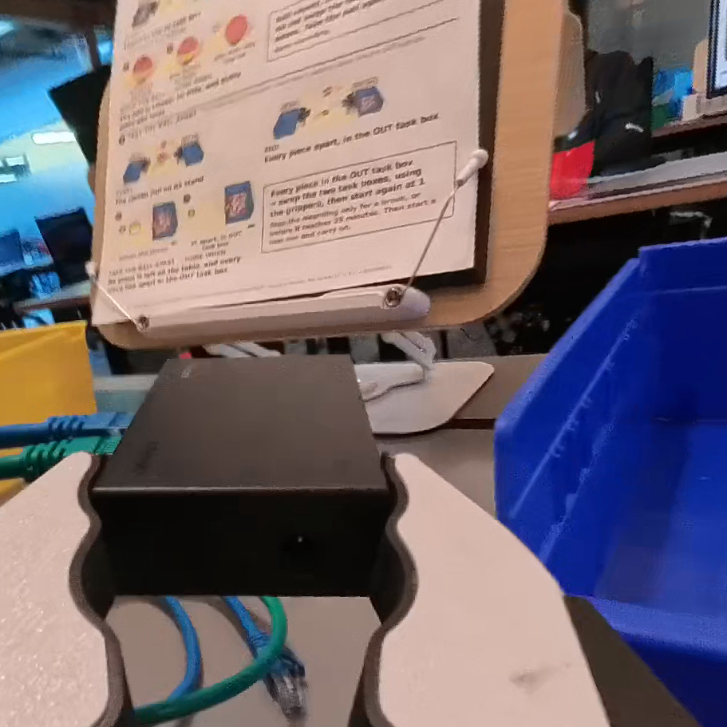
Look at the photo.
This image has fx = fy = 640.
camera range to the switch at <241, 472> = 0.112 m
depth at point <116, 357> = 2.652 m
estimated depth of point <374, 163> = 0.445 m
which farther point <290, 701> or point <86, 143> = point <86, 143>
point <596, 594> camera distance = 0.270 m
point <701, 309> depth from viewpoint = 0.413 m
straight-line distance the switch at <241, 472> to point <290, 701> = 0.146 m
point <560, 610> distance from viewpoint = 0.090 m
